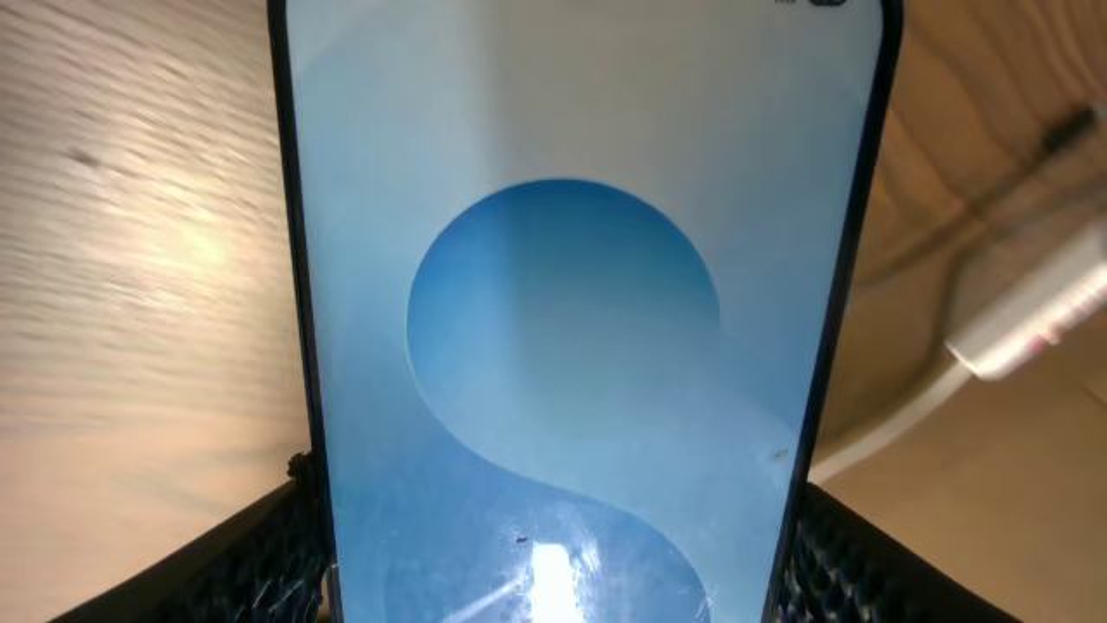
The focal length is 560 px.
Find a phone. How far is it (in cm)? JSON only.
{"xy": [578, 165], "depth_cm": 7.1}
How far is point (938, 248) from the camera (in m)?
0.305
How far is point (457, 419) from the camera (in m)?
0.083
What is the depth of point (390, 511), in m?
0.088
